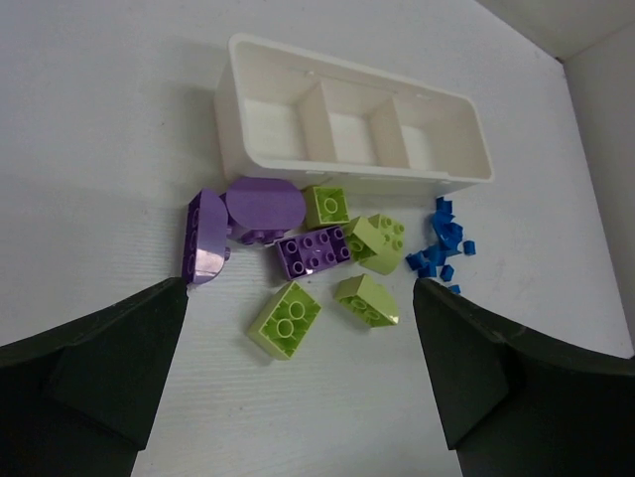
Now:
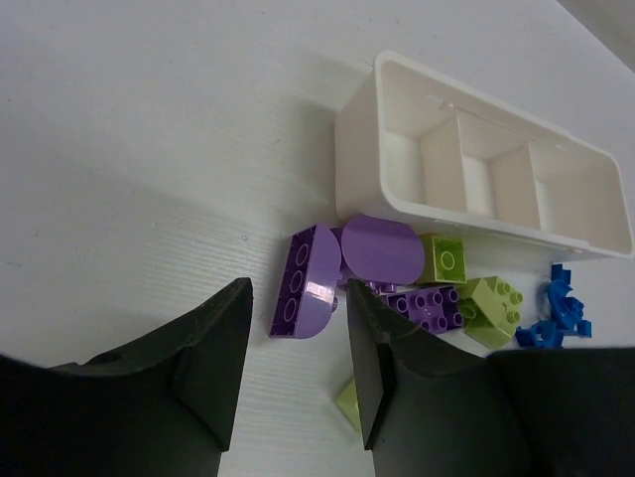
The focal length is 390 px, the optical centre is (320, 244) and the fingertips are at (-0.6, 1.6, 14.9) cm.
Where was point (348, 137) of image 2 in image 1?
[223, 112]
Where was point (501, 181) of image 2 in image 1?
[377, 132]
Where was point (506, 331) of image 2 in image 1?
[392, 257]
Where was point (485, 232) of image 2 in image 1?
[356, 176]
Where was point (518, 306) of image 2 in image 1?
[401, 235]
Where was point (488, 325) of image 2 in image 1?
[373, 254]
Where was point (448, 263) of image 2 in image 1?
[332, 208]
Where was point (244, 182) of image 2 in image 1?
[135, 163]
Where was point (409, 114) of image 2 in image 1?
[280, 85]
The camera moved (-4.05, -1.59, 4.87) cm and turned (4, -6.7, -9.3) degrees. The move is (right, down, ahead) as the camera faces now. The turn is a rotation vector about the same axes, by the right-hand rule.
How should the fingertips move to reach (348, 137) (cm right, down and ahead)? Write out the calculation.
In image 1: (223, 112)
Lens distortion: small
Corrected for the turn = (223, 112) rotated by (-4, 6.7, 9.3) degrees = (291, 134)
Disparity in x = 291 - 348 = -57 px
Pixels from centre = 291 - 320 = -29 px
Depth = (focal length * move right - pixels from centre * move ahead) / disparity = (390 * (-4.05) - (-29) * 4.87) / (-57) = (-1579.5 - (-141.23)) / (-57) = -1438.27 / (-57) = 25.2 cm
Right of the camera = (x - centre x) * depth / focal length = (348 - 320) * 25.2 / 390 = 1.8 cm
Down from the camera = (y - centre y) * depth / focal length = (137 - 244) * 25.2 / 390 = -6.9 cm
Offset = (right, down, depth) - fingertips = (1.8, -6.9, 25.2) - (-0.6, 1.6, 14.9) = (2.4, -8.5, 10.3) cm
Between the fingers? no
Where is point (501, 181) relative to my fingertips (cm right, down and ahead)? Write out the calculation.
In image 1: (377, 132)
Lens distortion: small
Corrected for the turn = (377, 132) rotated by (-4, 6.7, 9.3) degrees = (439, 173)
Disparity in x = 439 - 501 = -62 px
Pixels from centre = 439 - 320 = 119 px
Depth = (focal length * move right - pixels from centre * move ahead) / disparity = (390 * (-4.05) - 119 * 4.87) / (-62) = (-1579.5 - 579.53) / (-62) = -2159.03 / (-62) = 34.8 cm
Right of the camera ~ 16.4 cm
Down from the camera ~ -5.6 cm
Offset = (right, down, depth) - fingertips = (16.4, -5.6, 34.8) - (-0.6, 1.6, 14.9) = (17.0, -7.2, 19.9) cm
Between the fingers? no
